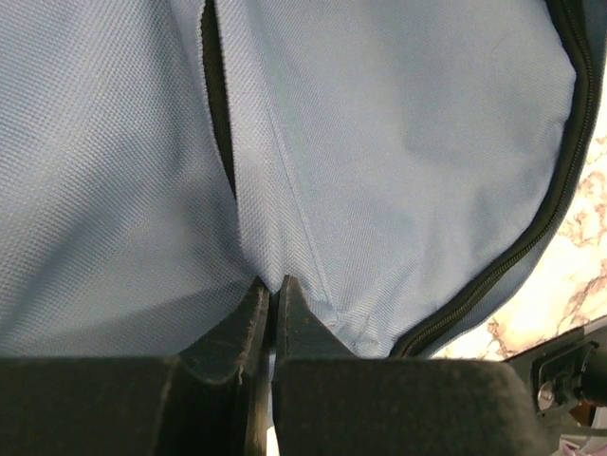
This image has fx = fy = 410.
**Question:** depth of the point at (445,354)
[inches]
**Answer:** Roughly 13.1 inches

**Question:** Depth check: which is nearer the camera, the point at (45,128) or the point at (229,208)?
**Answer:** The point at (45,128)

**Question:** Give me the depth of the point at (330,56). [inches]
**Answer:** Roughly 7.1 inches

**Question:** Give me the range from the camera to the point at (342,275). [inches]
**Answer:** Roughly 7.2 inches

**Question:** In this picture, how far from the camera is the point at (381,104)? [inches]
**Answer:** Roughly 7.8 inches

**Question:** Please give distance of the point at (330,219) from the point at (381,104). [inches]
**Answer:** Roughly 2.5 inches

